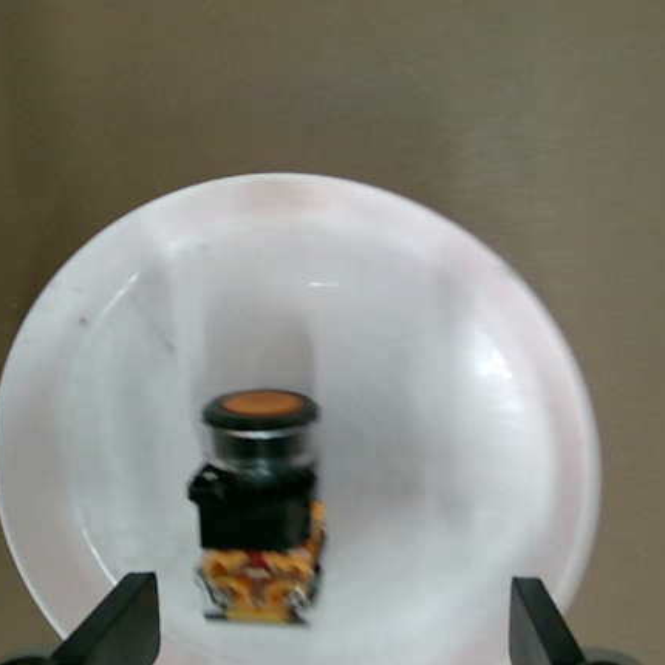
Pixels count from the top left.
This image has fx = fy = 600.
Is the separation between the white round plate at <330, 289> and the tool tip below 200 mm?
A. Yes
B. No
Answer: A.
